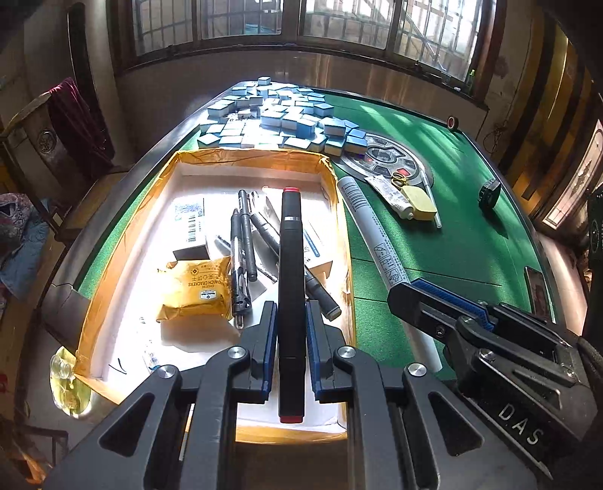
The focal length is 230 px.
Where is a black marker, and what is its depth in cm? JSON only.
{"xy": [291, 245], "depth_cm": 13.7}
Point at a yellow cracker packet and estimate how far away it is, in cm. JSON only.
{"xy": [196, 290], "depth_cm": 17.5}
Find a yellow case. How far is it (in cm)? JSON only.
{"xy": [418, 204], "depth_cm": 29.9}
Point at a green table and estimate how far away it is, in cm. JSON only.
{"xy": [452, 245], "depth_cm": 28.6}
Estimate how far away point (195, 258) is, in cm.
20.5
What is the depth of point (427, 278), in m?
0.252
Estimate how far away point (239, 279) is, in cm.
18.4
